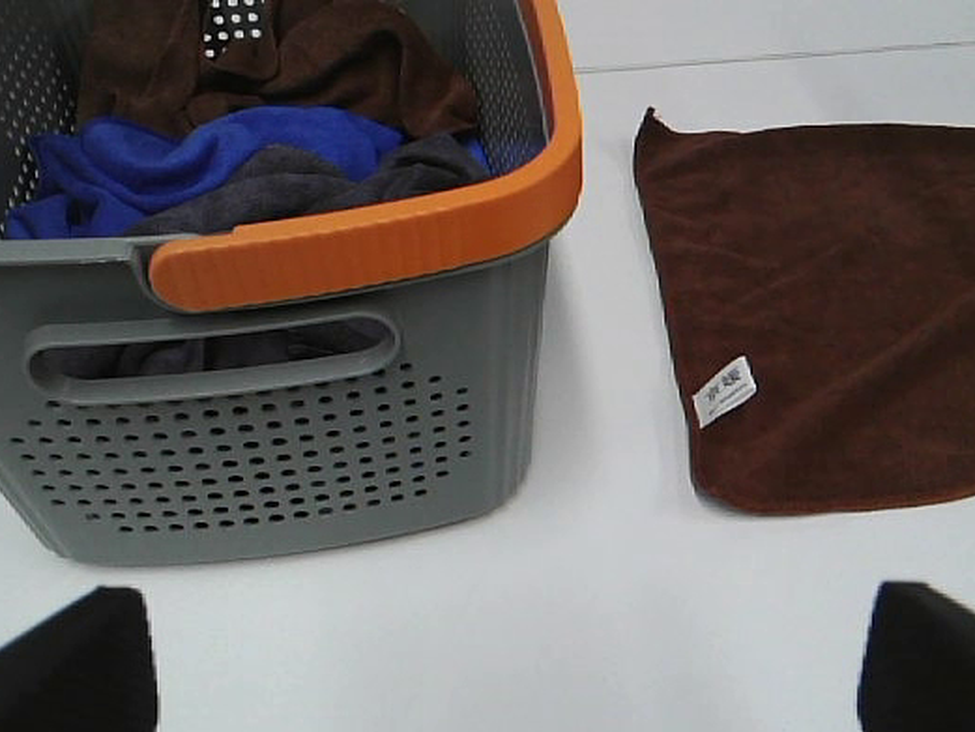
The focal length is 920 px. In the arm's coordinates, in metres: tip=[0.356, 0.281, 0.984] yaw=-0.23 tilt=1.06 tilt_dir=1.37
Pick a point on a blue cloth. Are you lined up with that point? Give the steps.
Blue cloth: at (197, 158)
Spot straight below the gripper: below the picture
Gap right in the picture ≈ -0.159 m
Gap up in the picture ≈ 0.337 m
Picture right, in the arm's axes = (cos(yaw), sin(yaw)) = (cos(-0.23), sin(-0.23)) = (0.974, -0.228)
Picture up, in the arm's axes = (-sin(yaw), cos(yaw)) = (0.228, 0.974)
Move = gap right × picture right + gap up × picture up = -0.159 × (0.974, -0.228) + 0.337 × (0.228, 0.974) = (-0.078, 0.364) m
Target = tip + move = (0.356, 0.281) + (-0.078, 0.364) = (0.278, 0.645) m
Length of the move = √((-0.078)² + 0.364²) = 0.372 m
Lined up (within 0.02 m)? 0.372 ≥ 0.02, so no
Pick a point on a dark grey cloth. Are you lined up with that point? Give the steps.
Dark grey cloth: at (291, 188)
Spot straight below the gripper: below the picture
Gap right in the picture ≈ -0.113 m
Gap up in the picture ≈ 0.326 m
Picture right, in the arm's axes = (cos(yaw), sin(yaw)) = (cos(-0.23), sin(-0.23)) = (0.974, -0.228)
Picture up, in the arm's axes = (-sin(yaw), cos(yaw)) = (0.228, 0.974)
Move = gap right × picture right + gap up × picture up = -0.113 × (0.974, -0.228) + 0.326 × (0.228, 0.974) = (-0.036, 0.343) m
Target = tip + move = (0.356, 0.281) + (-0.036, 0.343) = (0.320, 0.624) m
Length of the move = √((-0.036)² + 0.343²) = 0.345 m
Lined up (within 0.02 m)? 0.345 ≥ 0.02, so no
